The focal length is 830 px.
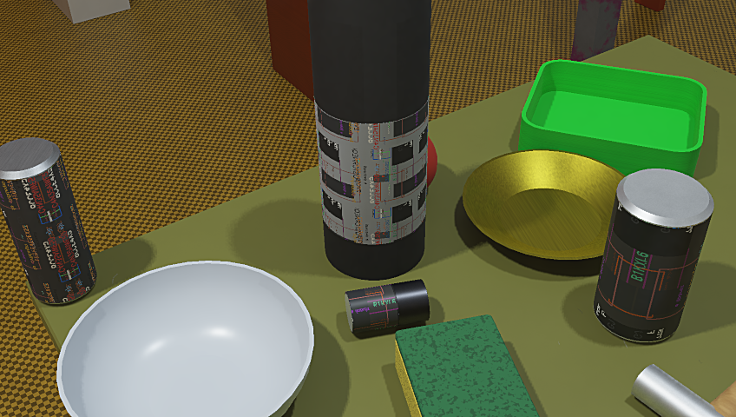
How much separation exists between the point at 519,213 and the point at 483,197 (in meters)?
0.036

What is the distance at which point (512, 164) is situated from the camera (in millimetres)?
793

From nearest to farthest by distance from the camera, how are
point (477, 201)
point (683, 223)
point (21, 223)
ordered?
point (683, 223) → point (21, 223) → point (477, 201)

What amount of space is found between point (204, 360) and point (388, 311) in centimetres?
14.4

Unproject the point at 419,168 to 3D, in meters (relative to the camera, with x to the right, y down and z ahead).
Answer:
(0.040, -0.032, 0.650)

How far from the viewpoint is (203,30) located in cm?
285.3

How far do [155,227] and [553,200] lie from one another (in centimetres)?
142.6

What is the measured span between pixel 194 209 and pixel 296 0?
67.0cm

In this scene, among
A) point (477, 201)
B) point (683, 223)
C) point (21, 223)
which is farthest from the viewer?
point (477, 201)

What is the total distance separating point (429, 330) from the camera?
601 millimetres

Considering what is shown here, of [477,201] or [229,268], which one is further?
[477,201]

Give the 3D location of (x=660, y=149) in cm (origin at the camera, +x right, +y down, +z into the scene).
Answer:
(27.2, -5.4, 77.1)

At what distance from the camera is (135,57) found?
2710 mm

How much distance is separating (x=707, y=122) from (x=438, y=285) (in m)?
0.386

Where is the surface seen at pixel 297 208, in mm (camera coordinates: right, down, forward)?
(-66, 0, 777)

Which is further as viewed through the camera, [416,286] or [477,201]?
[477,201]

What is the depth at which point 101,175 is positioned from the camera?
7.207ft

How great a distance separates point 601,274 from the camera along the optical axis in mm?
634

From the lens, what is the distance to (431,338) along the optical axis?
0.595 m

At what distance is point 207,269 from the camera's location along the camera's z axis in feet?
2.108

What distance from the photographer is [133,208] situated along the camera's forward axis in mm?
2082

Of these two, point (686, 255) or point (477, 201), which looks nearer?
point (686, 255)

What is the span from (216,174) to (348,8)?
1.680 meters
